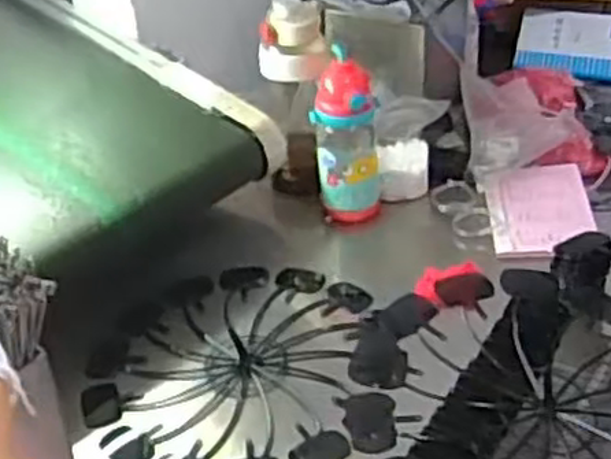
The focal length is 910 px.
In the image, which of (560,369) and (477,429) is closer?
(477,429)

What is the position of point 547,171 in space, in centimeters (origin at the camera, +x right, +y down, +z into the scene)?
(31.8, -7.6, 118.7)

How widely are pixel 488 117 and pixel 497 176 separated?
0.131 meters

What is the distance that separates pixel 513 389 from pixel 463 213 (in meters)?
0.414

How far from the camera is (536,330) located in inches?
32.68

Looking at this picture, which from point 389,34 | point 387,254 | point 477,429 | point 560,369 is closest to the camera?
point 477,429

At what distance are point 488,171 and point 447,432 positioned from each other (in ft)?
1.727

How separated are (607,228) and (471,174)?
190 millimetres

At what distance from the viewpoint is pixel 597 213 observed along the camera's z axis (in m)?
1.141

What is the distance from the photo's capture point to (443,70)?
4.258 ft

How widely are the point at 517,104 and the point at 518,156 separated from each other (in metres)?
0.134

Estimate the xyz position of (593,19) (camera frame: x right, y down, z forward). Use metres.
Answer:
(0.474, -0.345, 1.477)

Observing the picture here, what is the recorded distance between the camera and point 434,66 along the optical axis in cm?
128.8

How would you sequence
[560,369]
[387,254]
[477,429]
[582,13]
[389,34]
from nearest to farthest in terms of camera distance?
1. [477,429]
2. [560,369]
3. [387,254]
4. [389,34]
5. [582,13]

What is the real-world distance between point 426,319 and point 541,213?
37.1 cm

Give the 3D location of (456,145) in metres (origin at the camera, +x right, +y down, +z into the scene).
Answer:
(0.218, -0.120, 1.306)

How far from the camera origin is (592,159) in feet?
3.964

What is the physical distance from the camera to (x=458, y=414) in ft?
2.451

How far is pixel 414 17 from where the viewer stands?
1205 millimetres

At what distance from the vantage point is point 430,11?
47.66 inches

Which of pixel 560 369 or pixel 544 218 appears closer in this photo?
pixel 560 369

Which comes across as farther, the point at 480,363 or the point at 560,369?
the point at 560,369

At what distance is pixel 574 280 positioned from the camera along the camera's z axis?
36.54 inches
